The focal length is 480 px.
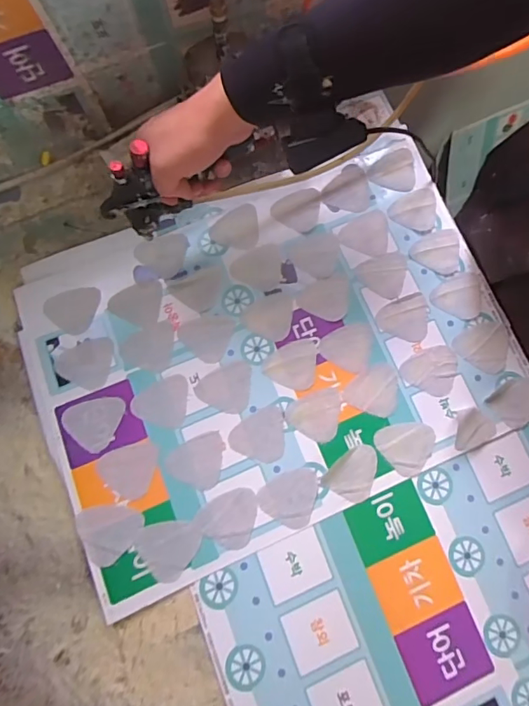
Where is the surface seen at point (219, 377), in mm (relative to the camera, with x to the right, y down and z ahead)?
(-50, 25, 566)

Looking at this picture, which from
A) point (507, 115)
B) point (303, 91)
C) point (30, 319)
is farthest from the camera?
point (507, 115)

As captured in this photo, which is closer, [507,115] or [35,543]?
[35,543]

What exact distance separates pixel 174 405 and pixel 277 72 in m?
0.365

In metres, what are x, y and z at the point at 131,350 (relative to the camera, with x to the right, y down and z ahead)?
(-0.151, -0.006, 0.571)

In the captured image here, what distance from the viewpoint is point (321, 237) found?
579 millimetres

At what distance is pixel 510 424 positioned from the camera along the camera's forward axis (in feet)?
1.780

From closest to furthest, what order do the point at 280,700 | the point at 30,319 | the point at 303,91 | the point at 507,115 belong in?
the point at 303,91, the point at 280,700, the point at 30,319, the point at 507,115

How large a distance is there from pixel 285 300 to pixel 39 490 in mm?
341

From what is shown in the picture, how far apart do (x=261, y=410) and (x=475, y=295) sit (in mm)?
293

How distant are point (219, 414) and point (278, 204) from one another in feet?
0.862

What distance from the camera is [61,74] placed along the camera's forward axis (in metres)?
0.530

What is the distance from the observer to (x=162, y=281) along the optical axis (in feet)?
1.922

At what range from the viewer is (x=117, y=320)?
57.7 centimetres

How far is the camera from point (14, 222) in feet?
2.004

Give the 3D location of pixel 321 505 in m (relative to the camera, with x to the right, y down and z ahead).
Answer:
(0.065, 0.165, 0.544)

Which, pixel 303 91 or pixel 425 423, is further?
pixel 425 423

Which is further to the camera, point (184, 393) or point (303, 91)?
point (184, 393)

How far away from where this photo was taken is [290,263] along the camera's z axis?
1.898 feet

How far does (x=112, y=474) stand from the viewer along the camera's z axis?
54.9 centimetres

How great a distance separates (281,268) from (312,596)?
1.194 ft

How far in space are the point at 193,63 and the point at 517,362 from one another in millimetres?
499

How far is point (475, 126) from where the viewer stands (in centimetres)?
101.4
